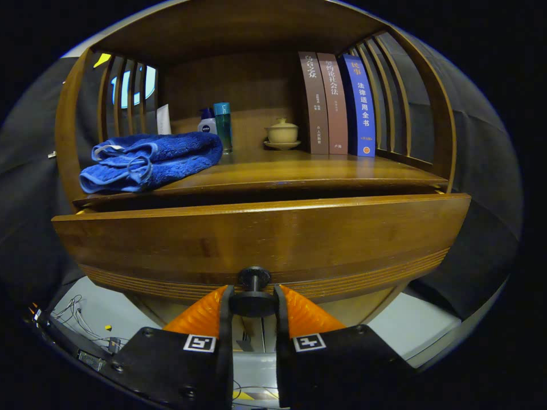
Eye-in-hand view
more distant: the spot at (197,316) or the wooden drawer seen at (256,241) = the wooden drawer seen at (256,241)
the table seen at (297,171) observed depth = 19.8 cm
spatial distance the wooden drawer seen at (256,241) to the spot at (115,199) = 17.1 cm
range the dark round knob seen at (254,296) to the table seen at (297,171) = 14.8 cm
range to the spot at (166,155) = 18.4 cm
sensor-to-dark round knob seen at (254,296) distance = 10.3 cm
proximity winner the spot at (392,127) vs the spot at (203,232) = the spot at (203,232)
